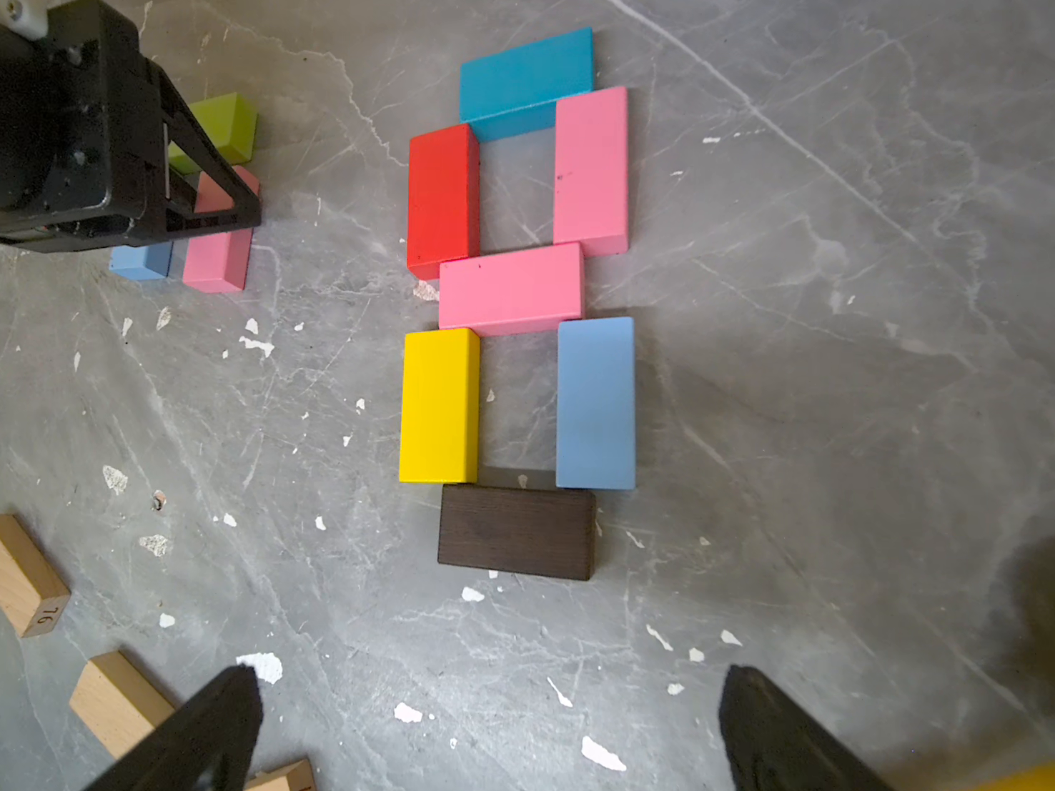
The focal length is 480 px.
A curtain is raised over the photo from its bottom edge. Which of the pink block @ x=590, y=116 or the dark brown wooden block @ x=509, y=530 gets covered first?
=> The dark brown wooden block
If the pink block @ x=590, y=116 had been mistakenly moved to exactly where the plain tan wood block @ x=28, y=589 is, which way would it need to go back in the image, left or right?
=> Right
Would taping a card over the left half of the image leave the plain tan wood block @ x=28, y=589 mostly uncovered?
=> No
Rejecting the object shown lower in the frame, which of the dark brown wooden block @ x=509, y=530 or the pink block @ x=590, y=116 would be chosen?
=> The pink block
